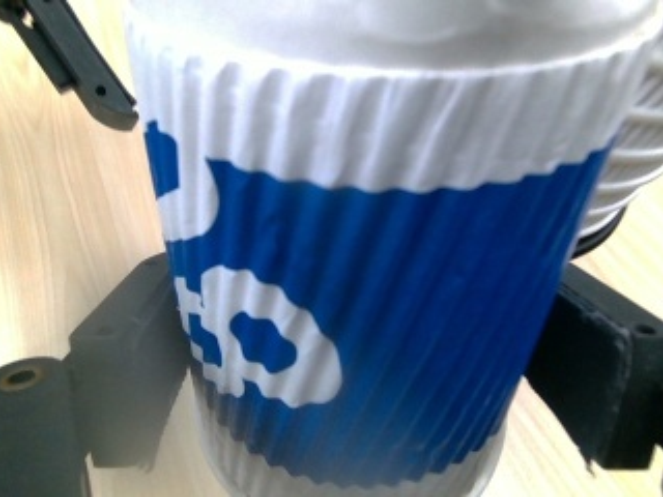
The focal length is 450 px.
The point at (651, 473) vs the point at (117, 160), which is nearer the lens? The point at (651, 473).
Of the two, the point at (218, 301) and the point at (152, 230), which one is farther back? The point at (152, 230).
What's the depth of the point at (23, 332) in this frame in centimeters? No need to be exact. About 27 centimetres.
From where this photo was taken, how far away is the point at (324, 400) in centimeters? No need to be exact. About 6 centimetres.
Estimate depth: the point at (409, 313). (Unit: centimeters) No need to be exact. About 6 centimetres.
Say how far the point at (651, 473) is from the point at (409, 313). (Unit: centimeters) No need to be exact. About 29 centimetres.
